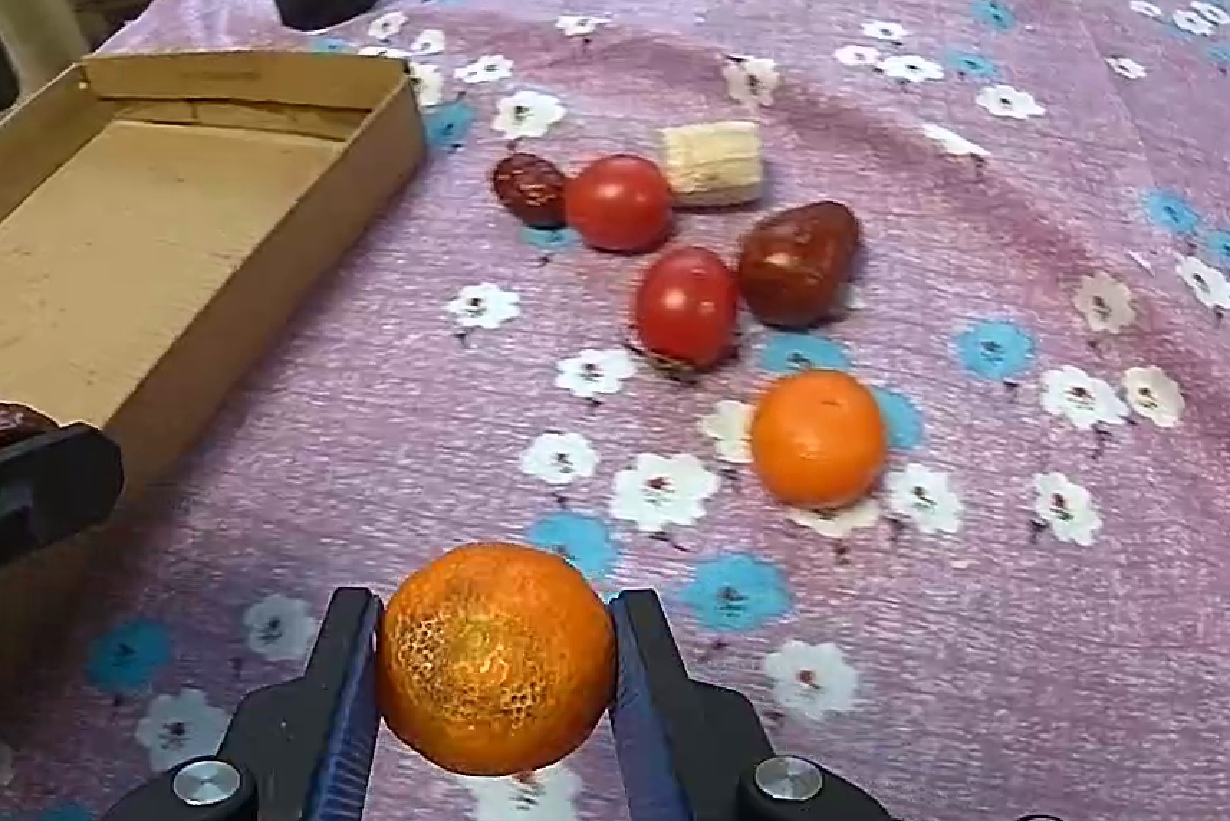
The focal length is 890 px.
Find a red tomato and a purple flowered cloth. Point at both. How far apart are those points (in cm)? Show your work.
Red tomato: at (621, 203), depth ~ 26.0 cm
Purple flowered cloth: at (1227, 321), depth ~ 20.7 cm
Difference across the image ~ 19.7 cm
Depth difference = 26.0 - 20.7 = 5.3 cm
Distance = sqrt(difference across the image**2 + depth difference**2) = sqrt(19.7**2 + 5.3**2) = 20.4 cm
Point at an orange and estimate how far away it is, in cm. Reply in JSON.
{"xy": [493, 639], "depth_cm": 10.5}
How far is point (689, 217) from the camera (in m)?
0.28
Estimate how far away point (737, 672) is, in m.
0.18
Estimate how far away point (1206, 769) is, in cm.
13.1
